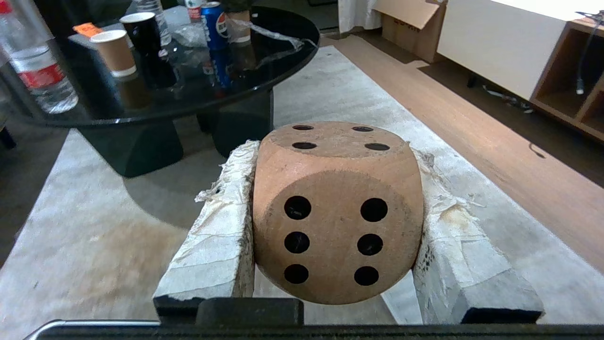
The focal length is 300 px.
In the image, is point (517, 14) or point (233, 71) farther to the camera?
point (517, 14)

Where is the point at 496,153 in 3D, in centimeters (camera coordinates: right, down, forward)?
(74.1, -6.9, 114.6)

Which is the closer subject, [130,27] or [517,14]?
[130,27]

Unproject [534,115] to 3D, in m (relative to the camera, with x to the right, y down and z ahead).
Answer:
(1.017, -0.244, 1.311)

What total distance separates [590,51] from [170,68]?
53.59 inches

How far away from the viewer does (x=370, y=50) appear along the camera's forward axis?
1957 millimetres

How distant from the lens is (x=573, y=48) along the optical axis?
106.0cm

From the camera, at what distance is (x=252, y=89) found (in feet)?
2.250

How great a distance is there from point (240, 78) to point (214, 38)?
220mm

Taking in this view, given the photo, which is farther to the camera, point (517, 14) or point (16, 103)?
point (517, 14)

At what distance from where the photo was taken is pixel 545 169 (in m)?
1.070

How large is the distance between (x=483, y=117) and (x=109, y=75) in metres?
1.412

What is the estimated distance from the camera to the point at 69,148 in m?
1.300

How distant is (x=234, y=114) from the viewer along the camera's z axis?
0.985m

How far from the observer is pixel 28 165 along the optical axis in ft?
4.014

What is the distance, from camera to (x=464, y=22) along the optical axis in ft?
4.613

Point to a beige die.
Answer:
(337,227)

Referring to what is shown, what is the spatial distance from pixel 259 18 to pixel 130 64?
50.4cm
